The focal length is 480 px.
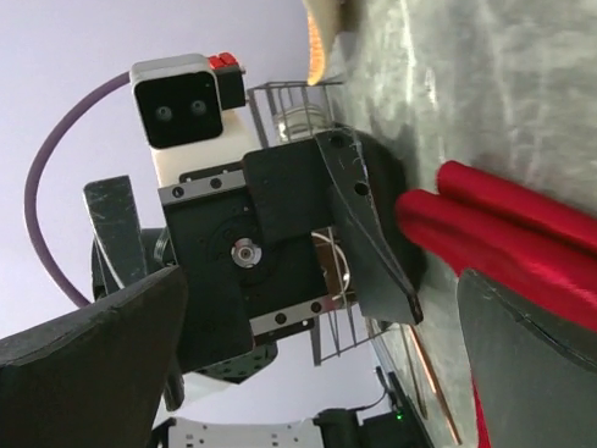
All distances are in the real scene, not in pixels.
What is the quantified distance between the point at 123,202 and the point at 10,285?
77.4cm

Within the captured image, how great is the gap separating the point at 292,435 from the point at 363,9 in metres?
0.498

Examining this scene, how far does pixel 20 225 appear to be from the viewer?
0.845 m

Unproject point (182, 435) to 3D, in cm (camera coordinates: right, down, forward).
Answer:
(-12.9, 23.6, 54.6)

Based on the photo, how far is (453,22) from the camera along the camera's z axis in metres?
0.235

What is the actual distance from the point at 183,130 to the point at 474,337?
0.196 meters

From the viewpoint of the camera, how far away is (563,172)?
17.0 centimetres

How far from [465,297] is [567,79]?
84 mm

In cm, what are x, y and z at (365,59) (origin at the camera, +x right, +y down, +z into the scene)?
(6.3, -15.4, 44.4)

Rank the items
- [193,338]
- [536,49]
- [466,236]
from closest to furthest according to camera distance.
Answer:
[536,49] < [466,236] < [193,338]

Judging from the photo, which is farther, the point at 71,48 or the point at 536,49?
the point at 71,48

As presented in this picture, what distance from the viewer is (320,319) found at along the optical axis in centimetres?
72.0

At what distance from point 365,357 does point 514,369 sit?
90.2 cm

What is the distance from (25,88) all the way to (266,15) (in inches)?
15.74

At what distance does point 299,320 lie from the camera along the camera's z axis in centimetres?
26.0

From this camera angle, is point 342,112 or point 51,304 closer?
point 342,112

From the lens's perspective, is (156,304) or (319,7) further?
(319,7)

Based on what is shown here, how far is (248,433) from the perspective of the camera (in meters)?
0.584

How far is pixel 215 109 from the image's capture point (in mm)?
267

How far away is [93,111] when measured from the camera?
0.803m

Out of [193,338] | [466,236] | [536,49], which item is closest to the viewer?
[536,49]

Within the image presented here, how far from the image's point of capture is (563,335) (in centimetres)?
8.7

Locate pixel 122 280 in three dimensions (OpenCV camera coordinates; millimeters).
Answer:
(-72, 23, 205)
